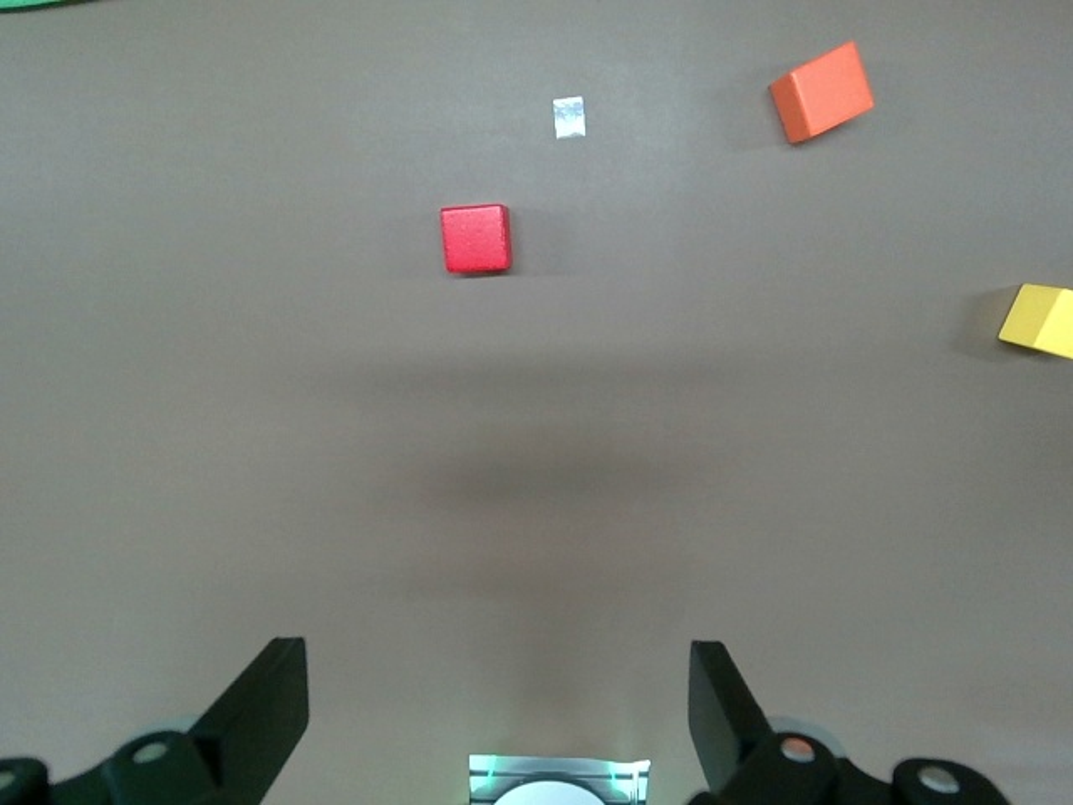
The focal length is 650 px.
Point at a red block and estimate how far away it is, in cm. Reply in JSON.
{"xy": [475, 230], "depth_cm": 50.7}
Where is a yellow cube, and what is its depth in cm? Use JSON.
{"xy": [1041, 314], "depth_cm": 52.1}
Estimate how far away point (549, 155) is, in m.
0.532
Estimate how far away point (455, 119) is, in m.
0.526
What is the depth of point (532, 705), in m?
0.686
